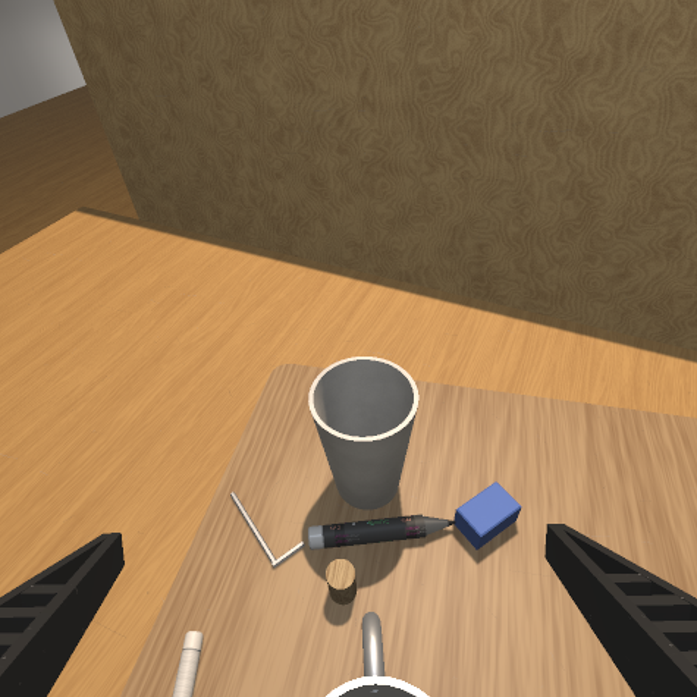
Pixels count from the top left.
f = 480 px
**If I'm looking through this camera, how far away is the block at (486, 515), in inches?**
Roughly 13.2 in.

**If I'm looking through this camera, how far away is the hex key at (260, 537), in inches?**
Roughly 13.7 in.

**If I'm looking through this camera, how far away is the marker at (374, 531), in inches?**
Roughly 13.3 in.

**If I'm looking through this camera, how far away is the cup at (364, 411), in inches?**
Roughly 14.4 in.

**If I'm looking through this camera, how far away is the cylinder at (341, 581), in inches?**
Roughly 11.9 in.

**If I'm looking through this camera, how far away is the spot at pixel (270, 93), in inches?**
Roughly 23.6 in.

